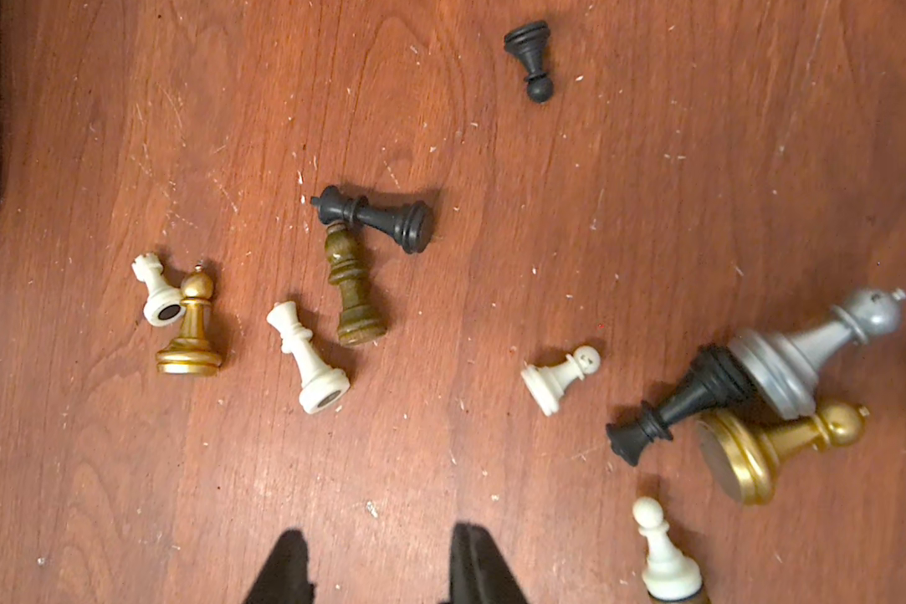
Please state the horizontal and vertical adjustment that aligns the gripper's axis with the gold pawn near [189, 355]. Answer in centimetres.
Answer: 7.8 cm left and 4.4 cm down
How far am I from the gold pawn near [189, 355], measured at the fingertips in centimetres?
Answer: 14.4 cm
